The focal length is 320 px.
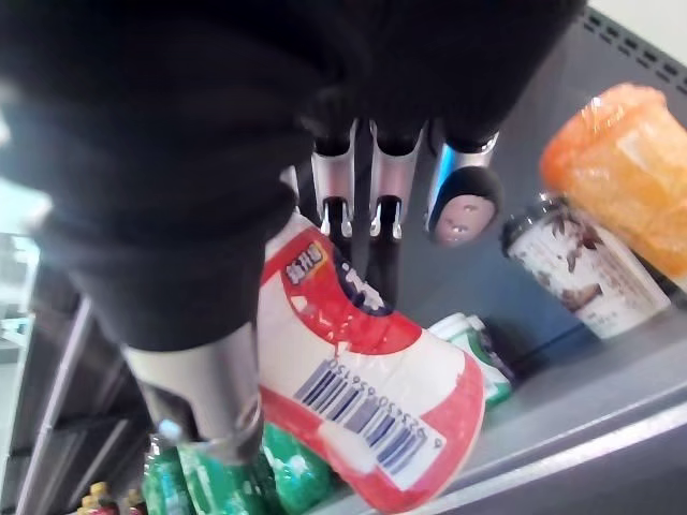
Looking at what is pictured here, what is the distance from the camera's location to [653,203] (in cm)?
18.5

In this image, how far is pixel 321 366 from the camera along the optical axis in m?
0.096

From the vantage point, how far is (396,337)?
0.101 m

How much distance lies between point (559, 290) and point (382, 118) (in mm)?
257

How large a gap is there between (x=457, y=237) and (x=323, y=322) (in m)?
0.066

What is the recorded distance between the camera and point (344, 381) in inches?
3.78

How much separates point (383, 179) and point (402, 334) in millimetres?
70

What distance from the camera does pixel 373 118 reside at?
7.5cm

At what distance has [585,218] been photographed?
231mm

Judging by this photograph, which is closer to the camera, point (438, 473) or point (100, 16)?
point (100, 16)

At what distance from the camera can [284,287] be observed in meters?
0.098

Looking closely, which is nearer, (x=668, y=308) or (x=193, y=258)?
(x=193, y=258)

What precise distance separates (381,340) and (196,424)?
0.178 ft

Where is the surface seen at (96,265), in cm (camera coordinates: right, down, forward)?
(-3.8, -0.1, 5.2)

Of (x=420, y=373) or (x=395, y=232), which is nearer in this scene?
(x=420, y=373)

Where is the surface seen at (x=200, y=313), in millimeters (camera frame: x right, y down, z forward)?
(-25, 8, 61)

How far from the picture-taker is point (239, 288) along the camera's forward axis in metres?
0.063
